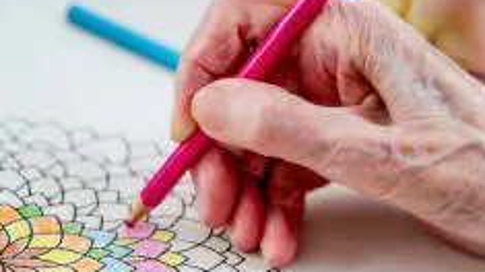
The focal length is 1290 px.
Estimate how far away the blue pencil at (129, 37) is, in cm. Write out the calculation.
Edge pixels: (65, 11), (177, 62)
Real span across the view ~ 7.1 cm
Span in the image = sqrt((177 - 65)**2 + (62 - 11)**2) = 123 px
Depth = focal length * real span / span in the image = 1290 * 7.1 / 123 = 74.5 cm
